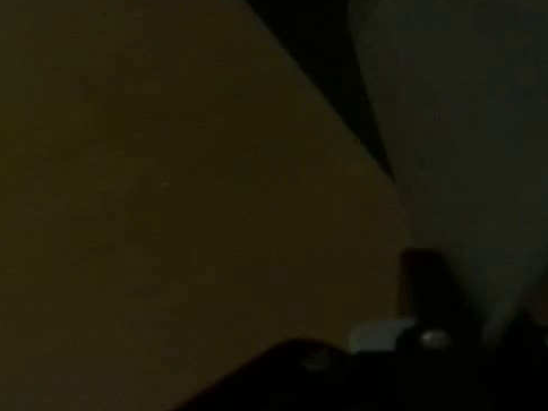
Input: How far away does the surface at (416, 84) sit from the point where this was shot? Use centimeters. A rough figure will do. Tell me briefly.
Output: The z-distance from the camera to the surface at (416, 84) is 19 cm.
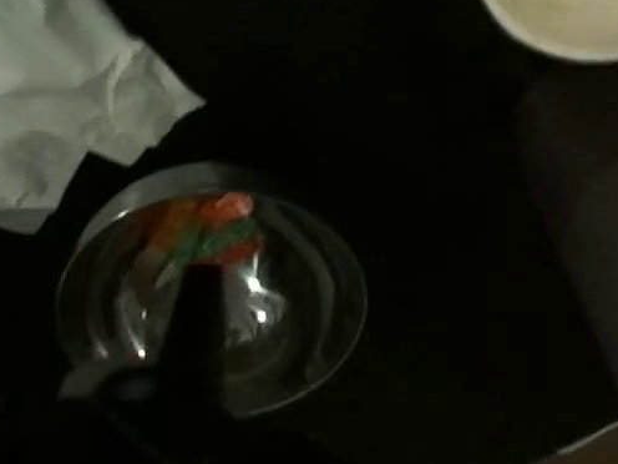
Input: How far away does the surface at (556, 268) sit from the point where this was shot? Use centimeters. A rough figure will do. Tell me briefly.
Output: The z-distance from the camera to the surface at (556, 268) is 45 cm.
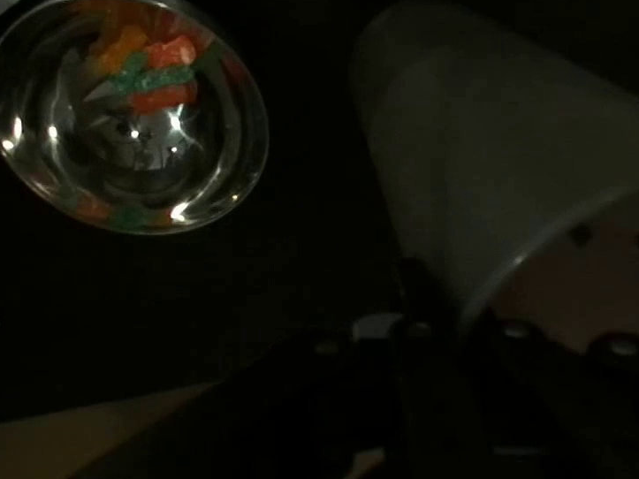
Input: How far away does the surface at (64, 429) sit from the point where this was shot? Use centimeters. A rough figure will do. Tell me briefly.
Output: The z-distance from the camera to the surface at (64, 429) is 51 cm.
